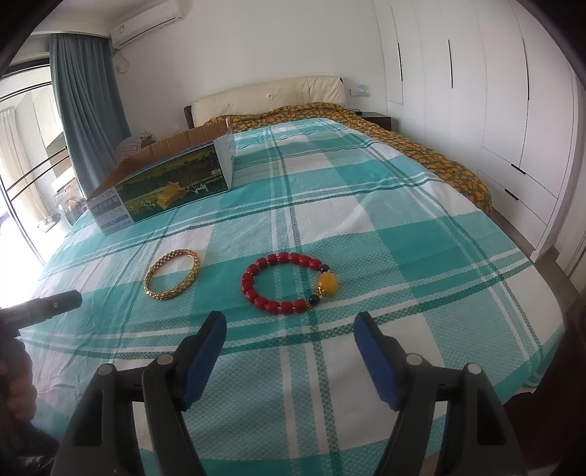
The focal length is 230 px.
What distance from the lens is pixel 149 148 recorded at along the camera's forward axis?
40.8 centimetres

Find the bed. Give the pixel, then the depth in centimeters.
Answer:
[421, 234], 19.2 centimeters

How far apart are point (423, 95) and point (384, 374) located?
2.52m

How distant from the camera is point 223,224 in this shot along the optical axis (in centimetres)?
26.3

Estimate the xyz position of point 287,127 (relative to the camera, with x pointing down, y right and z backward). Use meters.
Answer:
(-0.397, -0.004, -0.634)

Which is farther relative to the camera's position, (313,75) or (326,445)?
(313,75)

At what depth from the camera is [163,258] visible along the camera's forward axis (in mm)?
226

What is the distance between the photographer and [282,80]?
6.027ft

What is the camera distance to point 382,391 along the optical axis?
0.07m

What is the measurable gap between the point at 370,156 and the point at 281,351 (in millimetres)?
346

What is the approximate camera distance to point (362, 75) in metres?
1.92

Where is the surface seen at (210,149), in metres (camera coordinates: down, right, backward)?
(-0.147, -0.112, -0.282)

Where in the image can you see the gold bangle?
(172, 275)

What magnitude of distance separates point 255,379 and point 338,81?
265.8 centimetres

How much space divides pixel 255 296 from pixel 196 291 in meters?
0.06

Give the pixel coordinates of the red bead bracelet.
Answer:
(288,282)

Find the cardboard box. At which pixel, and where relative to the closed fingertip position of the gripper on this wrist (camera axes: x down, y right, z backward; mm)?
(165,183), offset (-144, -190, -167)

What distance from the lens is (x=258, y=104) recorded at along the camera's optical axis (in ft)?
6.27

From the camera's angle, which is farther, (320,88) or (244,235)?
(320,88)

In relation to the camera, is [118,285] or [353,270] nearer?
[353,270]

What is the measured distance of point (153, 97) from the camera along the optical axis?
5.693ft
